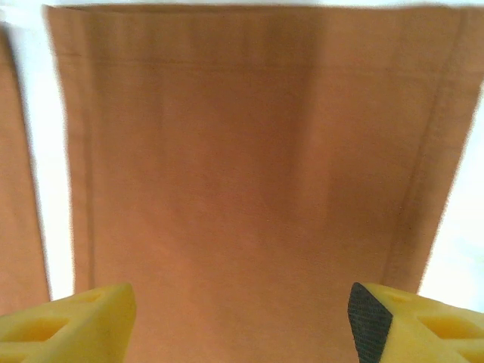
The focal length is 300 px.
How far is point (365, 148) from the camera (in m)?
0.113
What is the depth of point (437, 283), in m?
0.113
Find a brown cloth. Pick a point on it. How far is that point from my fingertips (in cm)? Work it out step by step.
Where the fingertips would meet: at (244, 297), depth: about 9.3 cm
Brown cloth: at (265, 154), depth: about 12.7 cm
Ahead = object depth - fingertip depth = 12.7 - 9.3 = 3.4 cm
Right of the fingertips: about 0.9 cm
Down from the fingertips: about -4.8 cm
Total distance = sqrt(ahead^2 + right^2 + down^2) = sqrt(3.4^2 + 0.9^2 + (-4.8)^2) = 6.0 cm
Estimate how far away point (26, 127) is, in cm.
17.8
